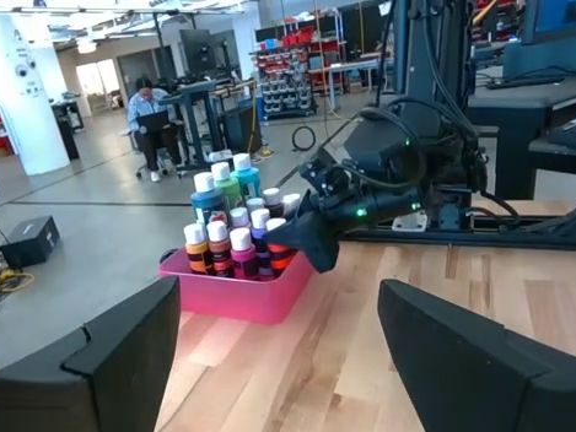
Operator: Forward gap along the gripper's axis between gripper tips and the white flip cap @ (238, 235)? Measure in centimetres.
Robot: 40.5 cm
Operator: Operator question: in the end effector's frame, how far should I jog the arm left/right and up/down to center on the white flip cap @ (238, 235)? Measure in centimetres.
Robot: Left 1.9 cm and down 14.2 cm
